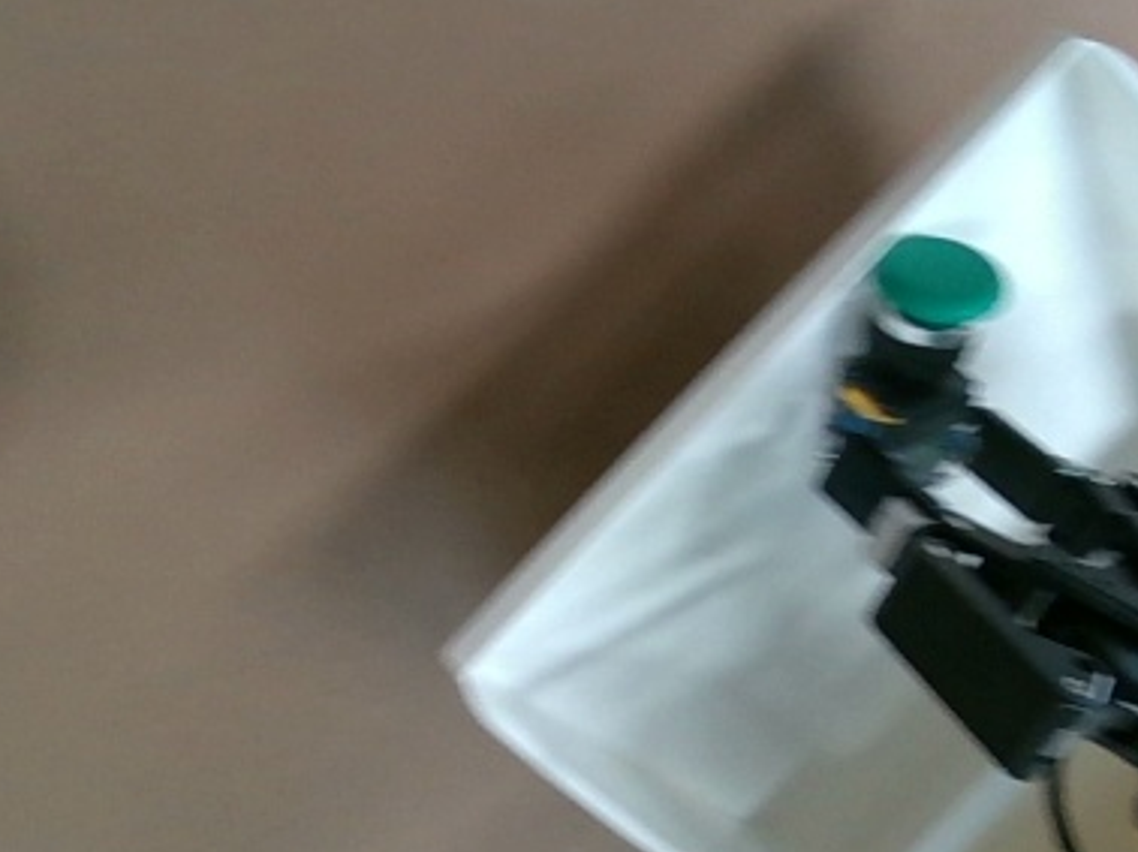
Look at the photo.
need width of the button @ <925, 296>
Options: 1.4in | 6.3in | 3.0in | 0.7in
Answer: 1.4in
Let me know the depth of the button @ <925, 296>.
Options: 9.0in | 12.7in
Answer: 12.7in
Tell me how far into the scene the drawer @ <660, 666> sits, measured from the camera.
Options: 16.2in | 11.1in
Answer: 16.2in
